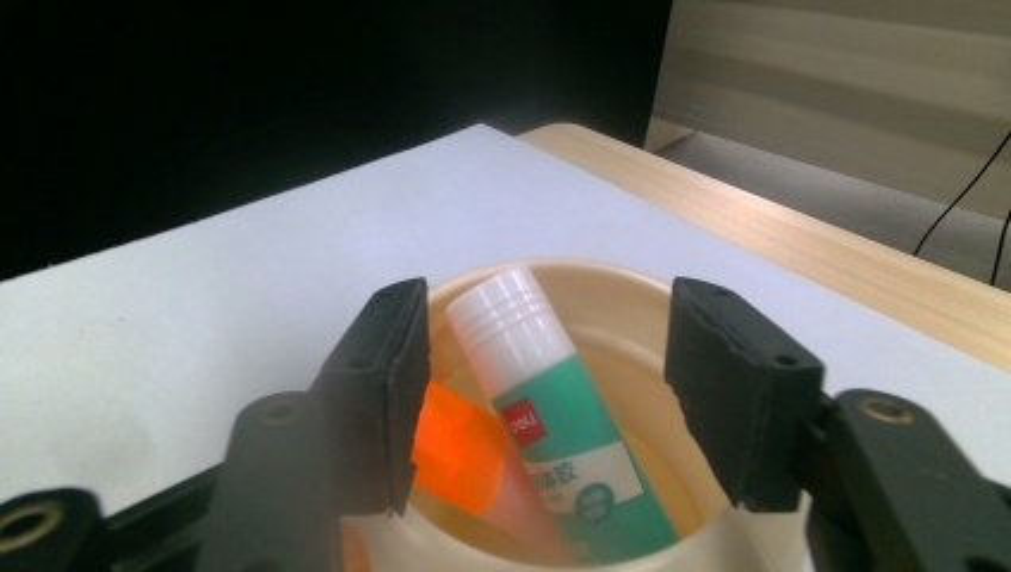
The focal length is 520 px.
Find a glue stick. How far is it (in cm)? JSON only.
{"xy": [585, 470], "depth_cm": 11.8}
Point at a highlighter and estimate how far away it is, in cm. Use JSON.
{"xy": [473, 473], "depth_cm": 12.4}
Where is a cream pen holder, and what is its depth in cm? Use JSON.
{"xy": [609, 303], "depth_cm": 14.0}
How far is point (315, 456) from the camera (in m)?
0.058
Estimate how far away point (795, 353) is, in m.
0.070
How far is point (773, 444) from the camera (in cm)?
7.0
